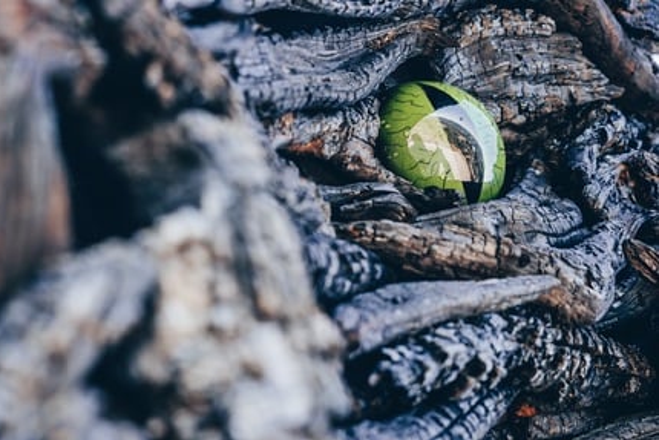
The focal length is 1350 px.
Please tell me the depth of the glossy green sphere as seen from the camera. Use m.
Answer: 0.45 metres
the glossy green sphere how wide
Use m.
Answer: 0.05 metres
